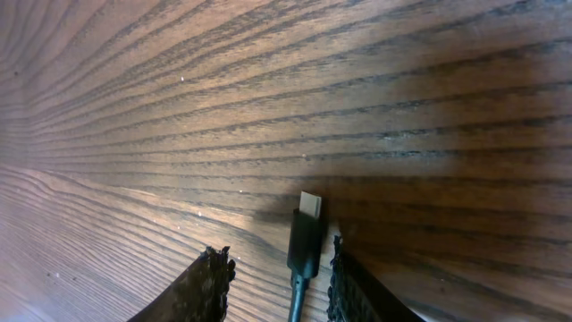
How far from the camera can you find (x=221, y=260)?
8.6 cm

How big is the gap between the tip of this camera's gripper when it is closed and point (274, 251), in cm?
2.0

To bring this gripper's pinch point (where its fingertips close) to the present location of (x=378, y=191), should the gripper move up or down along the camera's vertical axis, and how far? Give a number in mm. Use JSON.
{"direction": "up", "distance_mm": 25}

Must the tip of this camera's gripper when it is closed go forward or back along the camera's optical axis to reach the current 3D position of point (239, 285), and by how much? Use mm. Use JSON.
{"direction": "forward", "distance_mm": 34}

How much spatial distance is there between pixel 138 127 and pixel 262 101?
7.4cm

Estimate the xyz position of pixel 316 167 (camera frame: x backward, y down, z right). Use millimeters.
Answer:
(-96, 3, 11)

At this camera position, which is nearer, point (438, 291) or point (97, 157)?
point (438, 291)

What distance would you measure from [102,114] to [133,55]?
45mm

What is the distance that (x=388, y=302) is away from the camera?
6.1 centimetres

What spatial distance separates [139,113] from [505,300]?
0.153 metres

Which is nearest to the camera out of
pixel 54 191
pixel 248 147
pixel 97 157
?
pixel 248 147

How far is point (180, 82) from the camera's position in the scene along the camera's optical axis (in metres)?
0.119

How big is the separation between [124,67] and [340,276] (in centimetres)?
13.0

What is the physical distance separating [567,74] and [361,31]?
0.151 ft

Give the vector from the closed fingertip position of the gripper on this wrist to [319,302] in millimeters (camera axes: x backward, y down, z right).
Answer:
(-14, 19, 14)

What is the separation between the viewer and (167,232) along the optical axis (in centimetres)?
14.8

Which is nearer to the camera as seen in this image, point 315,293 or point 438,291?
point 438,291

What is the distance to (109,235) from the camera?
0.601 ft

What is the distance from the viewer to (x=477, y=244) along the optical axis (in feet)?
0.250

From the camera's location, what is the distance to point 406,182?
3.23 inches

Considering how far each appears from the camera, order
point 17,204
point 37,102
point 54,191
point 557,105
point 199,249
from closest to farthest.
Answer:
1. point 557,105
2. point 199,249
3. point 37,102
4. point 54,191
5. point 17,204

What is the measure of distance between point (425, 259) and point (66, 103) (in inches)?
7.99

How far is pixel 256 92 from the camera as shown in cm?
10.1

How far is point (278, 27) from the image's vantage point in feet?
0.299

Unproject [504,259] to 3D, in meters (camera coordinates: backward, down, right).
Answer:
(-0.074, 0.026, 0.057)

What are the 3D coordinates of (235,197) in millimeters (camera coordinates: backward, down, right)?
(-118, 15, -19)

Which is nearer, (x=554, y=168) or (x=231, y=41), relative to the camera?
(x=554, y=168)
